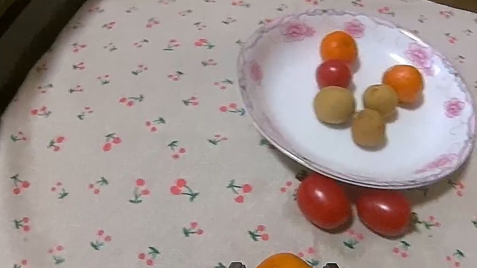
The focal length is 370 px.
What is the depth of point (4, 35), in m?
0.223
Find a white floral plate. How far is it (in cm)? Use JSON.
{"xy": [429, 137], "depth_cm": 26.8}
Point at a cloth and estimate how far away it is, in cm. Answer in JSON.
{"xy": [129, 173], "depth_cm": 23.2}
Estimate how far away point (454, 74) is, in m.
0.275
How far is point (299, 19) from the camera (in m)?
0.292
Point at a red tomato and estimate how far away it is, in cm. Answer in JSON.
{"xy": [324, 203], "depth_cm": 21.3}
